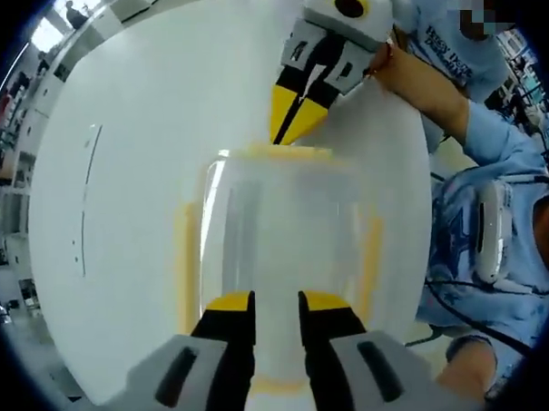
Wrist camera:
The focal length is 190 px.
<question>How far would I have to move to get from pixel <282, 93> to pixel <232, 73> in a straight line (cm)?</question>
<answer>15.6 cm</answer>
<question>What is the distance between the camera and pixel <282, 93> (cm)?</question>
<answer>13.2 cm</answer>
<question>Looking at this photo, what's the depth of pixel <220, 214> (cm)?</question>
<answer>20.8 cm</answer>
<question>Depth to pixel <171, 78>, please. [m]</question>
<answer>0.231 m</answer>
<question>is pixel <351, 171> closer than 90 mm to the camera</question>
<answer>no</answer>
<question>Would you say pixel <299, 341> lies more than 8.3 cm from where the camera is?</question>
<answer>yes</answer>
